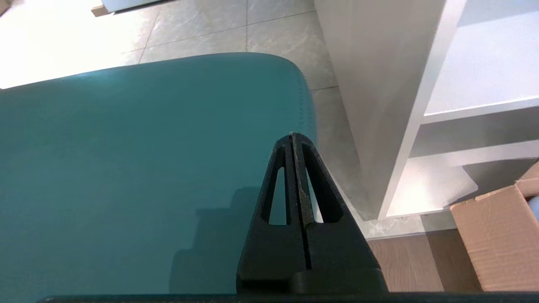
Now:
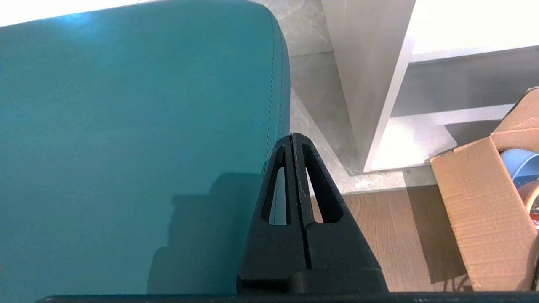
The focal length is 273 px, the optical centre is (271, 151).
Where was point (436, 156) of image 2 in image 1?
[456, 203]
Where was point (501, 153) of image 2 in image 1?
[529, 201]
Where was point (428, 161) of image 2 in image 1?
[447, 208]
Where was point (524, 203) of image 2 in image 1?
out of view
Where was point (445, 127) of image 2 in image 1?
[464, 168]
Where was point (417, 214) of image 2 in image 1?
[440, 263]
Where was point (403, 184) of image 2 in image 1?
[422, 228]
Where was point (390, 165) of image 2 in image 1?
[407, 210]
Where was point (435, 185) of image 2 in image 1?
[458, 229]
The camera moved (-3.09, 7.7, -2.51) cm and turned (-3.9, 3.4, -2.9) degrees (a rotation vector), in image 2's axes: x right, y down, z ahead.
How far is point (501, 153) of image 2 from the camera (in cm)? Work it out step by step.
Match in image 1: (529, 201)
Lens distortion: small
Corrected for the turn = (529, 201) rotated by (3.9, -3.4, 2.9) degrees = (495, 192)
Parallax in y = 192 - 153 = 39 px
Pixels from centre = 192 - 151 = 41 px
Depth = (focal length * move down - pixels from centre * move ahead) / parallax = (273 * 7.7 - 41 * (-2.51)) / 39 = (2102.1 - (-102.91)) / 39 = 2205.01 / 39 = 56.5 cm
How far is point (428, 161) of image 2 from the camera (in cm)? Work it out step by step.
Match in image 1: (447, 208)
Lens distortion: small
Corrected for the turn = (447, 208) rotated by (3.9, -3.4, 2.9) degrees = (420, 195)
Parallax in y = 195 - 161 = 34 px
Pixels from centre = 195 - 151 = 44 px
Depth = (focal length * move down - pixels from centre * move ahead) / parallax = (273 * 7.7 - 44 * (-2.51)) / 34 = (2102.1 - (-110.44)) / 34 = 2212.54 / 34 = 65.1 cm
